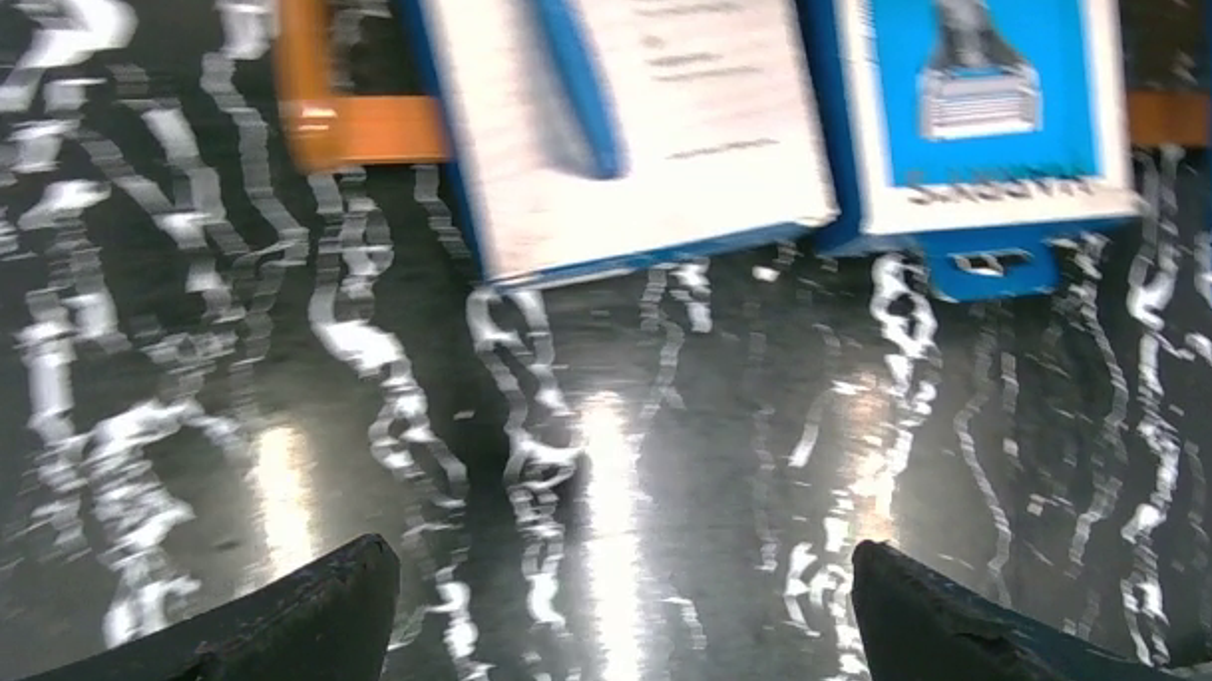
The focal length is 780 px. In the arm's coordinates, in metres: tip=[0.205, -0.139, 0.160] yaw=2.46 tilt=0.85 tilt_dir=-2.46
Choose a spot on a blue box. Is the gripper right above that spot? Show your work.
Blue box: pixel (970, 90)
Where the gripper would land: (540, 490)
Gap right in the picture ~ 0.137 m
Gap up in the picture ~ 0.141 m
Picture right, in the arm's axes = (cos(yaw), sin(yaw)) = (cos(2.46), sin(2.46)) = (-0.777, 0.630)
Picture up, in the arm's axes = (-sin(yaw), cos(yaw)) = (-0.630, -0.777)
Move = gap right * picture right + gap up * picture up = 0.137 * (-0.777, 0.630) + 0.141 * (-0.630, -0.777) = (-0.195, -0.023) m
Goal = tip + move = (0.205, -0.139) + (-0.195, -0.023) = (0.010, -0.162) m
Length of the move = sqrt((-0.195)**2 + (-0.023)**2) = 0.196 m
Lined up (within 0.02 m)? 0.196 >= 0.02, so no
